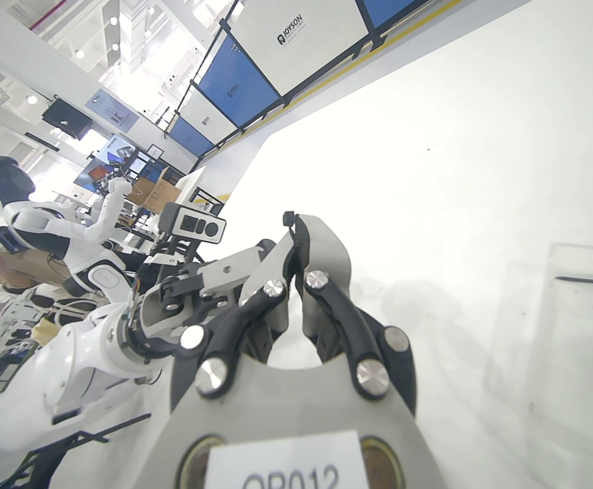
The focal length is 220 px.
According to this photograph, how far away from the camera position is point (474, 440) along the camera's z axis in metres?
0.123

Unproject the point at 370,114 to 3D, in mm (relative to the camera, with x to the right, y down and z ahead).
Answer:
(126, -210, 369)

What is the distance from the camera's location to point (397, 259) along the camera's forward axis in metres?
0.210

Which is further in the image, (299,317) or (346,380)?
(299,317)

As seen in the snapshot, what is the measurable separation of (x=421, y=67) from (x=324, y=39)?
2.361 metres

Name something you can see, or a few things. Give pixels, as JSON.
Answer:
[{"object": "clear plastic tray", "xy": [555, 323]}]

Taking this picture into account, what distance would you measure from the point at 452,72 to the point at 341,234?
0.892 ft

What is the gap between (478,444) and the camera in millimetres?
121

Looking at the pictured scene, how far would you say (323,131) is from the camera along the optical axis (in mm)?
459

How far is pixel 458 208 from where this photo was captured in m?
0.196

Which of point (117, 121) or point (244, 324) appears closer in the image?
point (244, 324)

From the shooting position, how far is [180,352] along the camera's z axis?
6.6 centimetres

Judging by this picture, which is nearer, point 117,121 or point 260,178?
point 260,178

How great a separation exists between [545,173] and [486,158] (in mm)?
46

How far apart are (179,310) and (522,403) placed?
241 millimetres

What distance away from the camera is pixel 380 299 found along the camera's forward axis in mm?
200

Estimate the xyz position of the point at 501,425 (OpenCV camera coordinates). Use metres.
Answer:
(0.116, 0.111, 0.119)

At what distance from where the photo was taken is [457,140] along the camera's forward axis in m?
0.233
